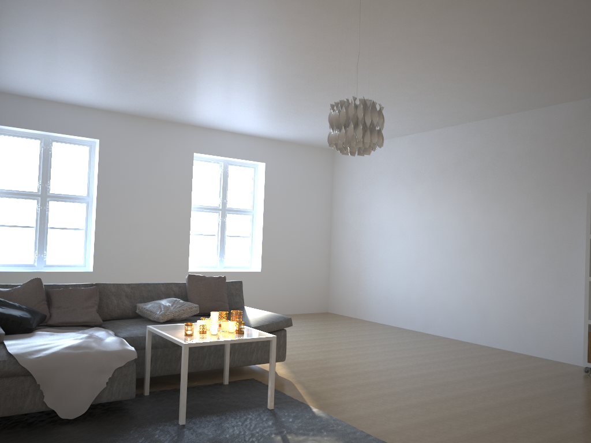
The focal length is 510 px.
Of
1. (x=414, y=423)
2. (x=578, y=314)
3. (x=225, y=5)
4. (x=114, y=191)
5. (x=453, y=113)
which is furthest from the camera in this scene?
(x=114, y=191)

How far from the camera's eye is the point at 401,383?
432 centimetres

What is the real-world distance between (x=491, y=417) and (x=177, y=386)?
2.31m

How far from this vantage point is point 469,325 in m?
6.42

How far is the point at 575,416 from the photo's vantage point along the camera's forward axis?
3625 millimetres

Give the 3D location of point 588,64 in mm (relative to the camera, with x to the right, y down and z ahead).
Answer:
(2530, -1421, 4412)

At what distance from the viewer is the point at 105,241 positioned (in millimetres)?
6687

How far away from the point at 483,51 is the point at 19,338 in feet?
13.4

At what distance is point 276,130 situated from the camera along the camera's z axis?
24.4 feet

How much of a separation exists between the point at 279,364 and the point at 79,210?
12.0ft

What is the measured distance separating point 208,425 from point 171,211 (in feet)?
14.6

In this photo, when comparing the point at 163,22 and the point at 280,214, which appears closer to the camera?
the point at 163,22

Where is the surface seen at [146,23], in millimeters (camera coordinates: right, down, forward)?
(-1144, -1578, 3926)

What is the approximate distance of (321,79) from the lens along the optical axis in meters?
5.07

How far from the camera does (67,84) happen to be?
18.3 feet

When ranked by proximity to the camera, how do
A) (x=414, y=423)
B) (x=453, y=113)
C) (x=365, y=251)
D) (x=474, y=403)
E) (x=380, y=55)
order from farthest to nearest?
(x=365, y=251), (x=453, y=113), (x=380, y=55), (x=474, y=403), (x=414, y=423)

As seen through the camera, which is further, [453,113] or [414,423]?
[453,113]

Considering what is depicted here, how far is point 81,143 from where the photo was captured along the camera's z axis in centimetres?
671

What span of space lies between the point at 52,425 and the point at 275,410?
1.38 meters

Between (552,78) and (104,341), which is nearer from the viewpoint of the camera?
(104,341)

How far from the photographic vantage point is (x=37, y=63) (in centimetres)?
494

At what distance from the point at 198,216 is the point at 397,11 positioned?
486 centimetres

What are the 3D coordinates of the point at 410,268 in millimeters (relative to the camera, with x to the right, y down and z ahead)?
(1630, 554, 7279)
